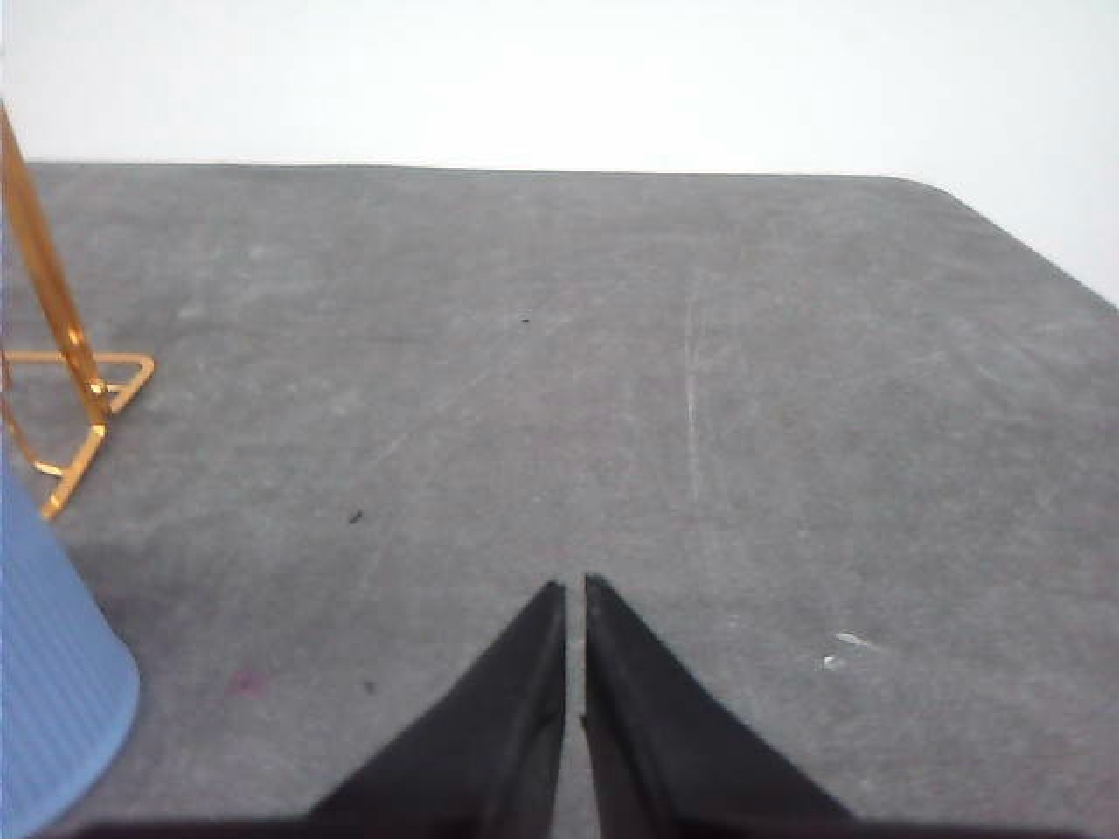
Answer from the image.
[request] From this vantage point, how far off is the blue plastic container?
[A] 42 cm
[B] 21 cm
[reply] [B]
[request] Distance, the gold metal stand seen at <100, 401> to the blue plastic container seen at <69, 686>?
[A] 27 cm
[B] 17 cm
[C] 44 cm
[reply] [B]
